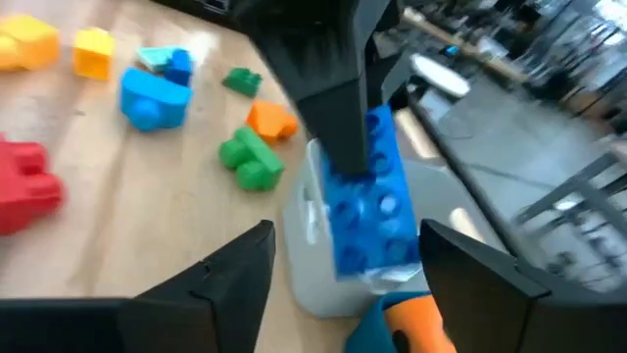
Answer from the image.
### From the camera's view, a person staring at the small green brick near (249, 157) hears 'look at the blue brick near (366, 199)'. Which way do they turn, left or right?
right

### In a left-right mirrored copy of the photo, which side of the small green brick near (249, 157) is the blue brick near (366, 199) on, right or left?
left

